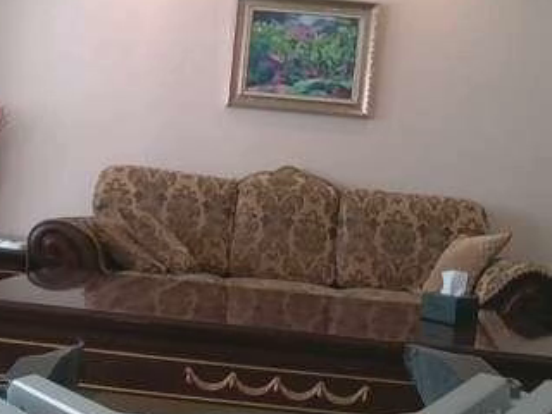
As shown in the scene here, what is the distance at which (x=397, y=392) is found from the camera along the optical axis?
65.76 inches

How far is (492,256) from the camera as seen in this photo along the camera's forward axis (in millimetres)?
3017

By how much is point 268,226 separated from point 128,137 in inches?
38.26

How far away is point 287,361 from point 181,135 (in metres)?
2.291

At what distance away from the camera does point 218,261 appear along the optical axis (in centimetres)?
339.3

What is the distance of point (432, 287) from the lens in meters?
3.028

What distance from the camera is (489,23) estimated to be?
12.411ft

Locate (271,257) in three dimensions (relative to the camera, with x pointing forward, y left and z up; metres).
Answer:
(3.407, 0.028, -0.254)

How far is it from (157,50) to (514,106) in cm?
197.9

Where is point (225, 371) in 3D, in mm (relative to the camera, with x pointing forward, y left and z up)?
(1656, 127, -404)

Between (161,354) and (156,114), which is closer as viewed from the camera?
(161,354)

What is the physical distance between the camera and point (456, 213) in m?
3.470

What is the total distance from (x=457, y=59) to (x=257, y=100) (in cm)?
111.3

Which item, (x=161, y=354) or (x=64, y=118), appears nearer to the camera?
(x=161, y=354)

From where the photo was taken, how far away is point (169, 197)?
3437 mm

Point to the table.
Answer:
(240, 313)

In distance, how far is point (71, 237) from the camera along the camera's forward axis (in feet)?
9.280

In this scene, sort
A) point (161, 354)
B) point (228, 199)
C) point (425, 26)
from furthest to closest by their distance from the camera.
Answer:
point (425, 26)
point (228, 199)
point (161, 354)
